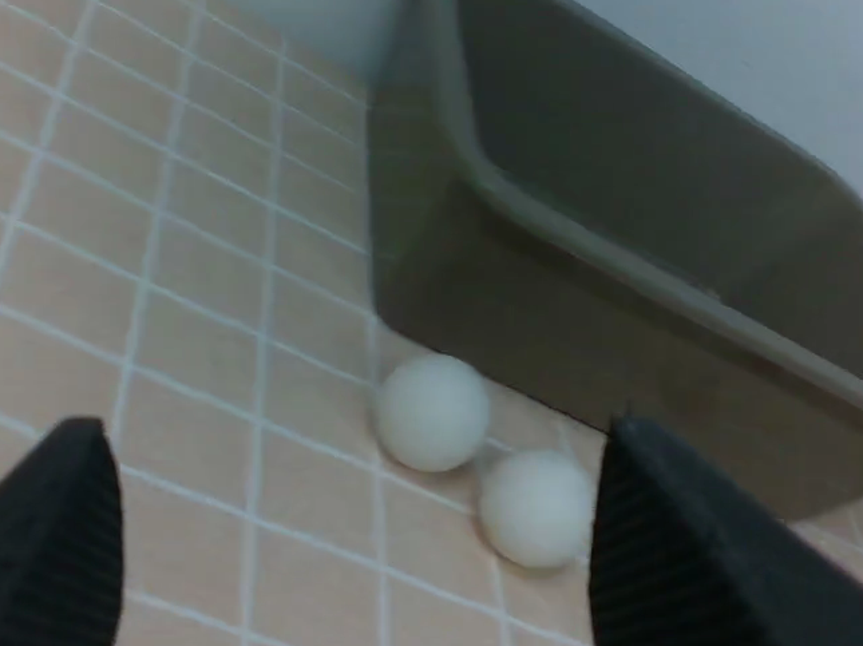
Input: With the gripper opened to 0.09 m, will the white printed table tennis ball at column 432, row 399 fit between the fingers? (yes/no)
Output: Yes.
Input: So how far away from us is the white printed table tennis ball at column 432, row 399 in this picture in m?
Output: Looks like 0.404 m.
